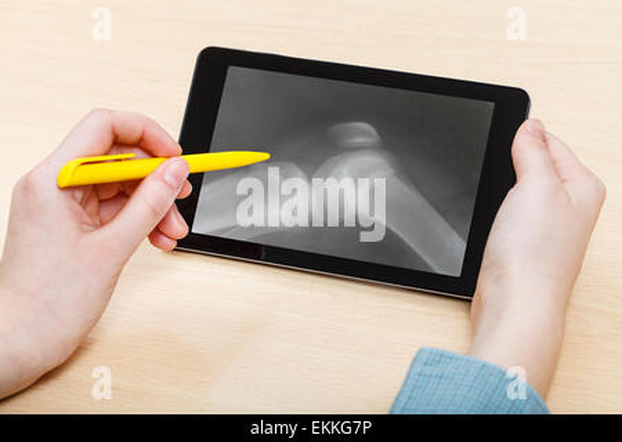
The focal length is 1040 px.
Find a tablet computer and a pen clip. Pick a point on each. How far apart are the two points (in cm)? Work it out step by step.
Tablet computer: pixel (349, 169), depth ≈ 61.0 cm
Pen clip: pixel (85, 160), depth ≈ 56.3 cm
Offset in the image plane ≈ 14.5 cm
Depth offset = 61.0 - 56.3 = 4.7 cm
Total distance = sqrt(offset in the image plane^2 + depth offset^2) = sqrt(14.5^2 + 4.7^2) = 15.2 cm
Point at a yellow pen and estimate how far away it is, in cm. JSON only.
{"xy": [145, 167], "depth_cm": 57.6}
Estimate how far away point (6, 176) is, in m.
0.646
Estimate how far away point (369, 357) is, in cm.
58.3
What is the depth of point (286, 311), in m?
0.600
